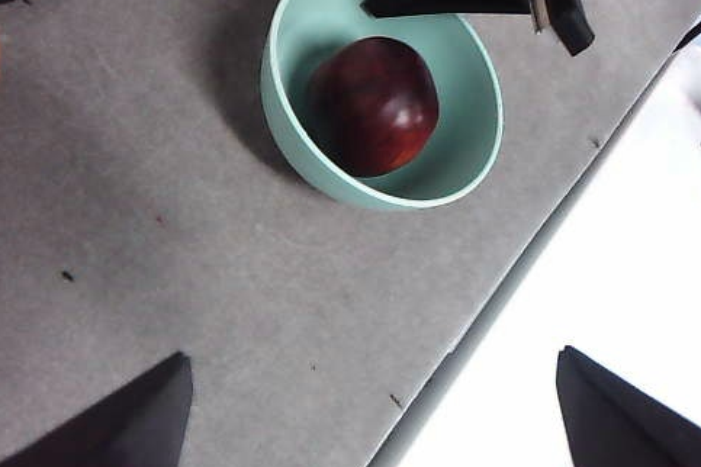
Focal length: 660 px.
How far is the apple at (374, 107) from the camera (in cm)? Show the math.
Real span ≈ 5.9 cm
Edges: (337, 55), (412, 160)
Span in pixels = √((412 − 337)² + (160 − 55)²) = 129 px
Distance from the camera = focal length × real span / span in pixels = 660 × 5.9 / 129 = 30.2 cm
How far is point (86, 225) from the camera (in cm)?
27.7
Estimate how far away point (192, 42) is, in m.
0.319
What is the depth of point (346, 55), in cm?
29.6
